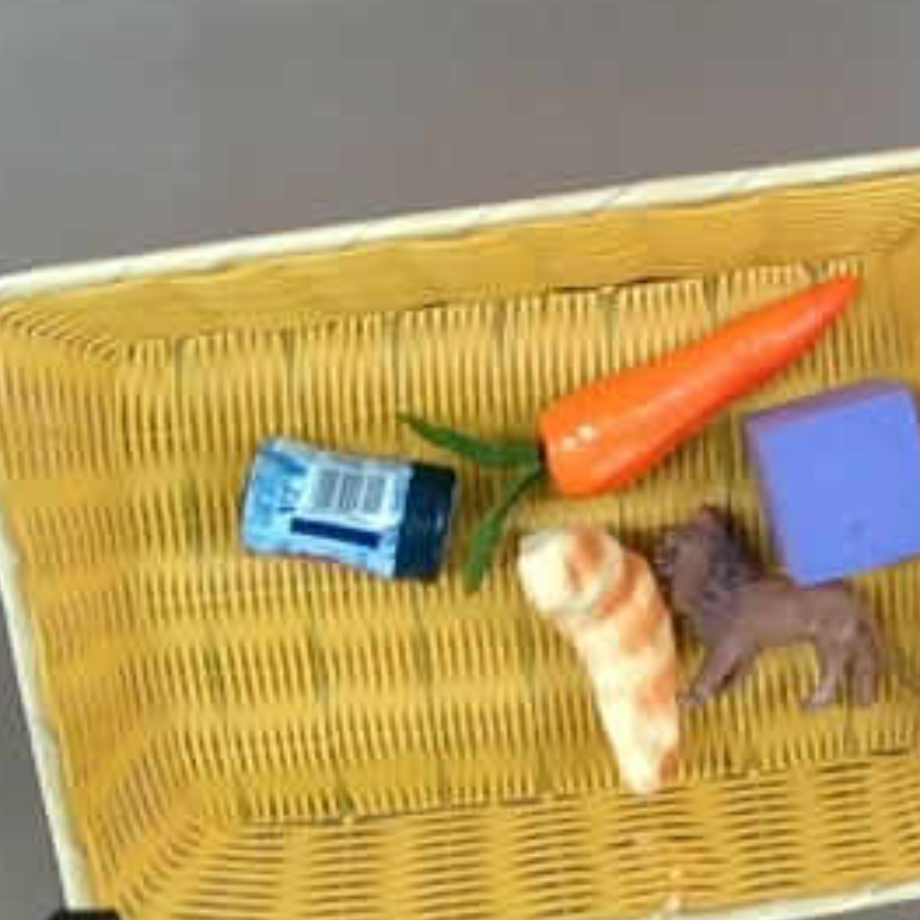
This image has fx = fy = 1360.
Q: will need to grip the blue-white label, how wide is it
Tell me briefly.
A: Maybe 4.2 centimeters.
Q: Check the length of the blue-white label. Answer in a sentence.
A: It measures roughly 6.0 centimeters.
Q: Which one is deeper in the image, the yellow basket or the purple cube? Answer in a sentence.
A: The yellow basket is the more distant one.
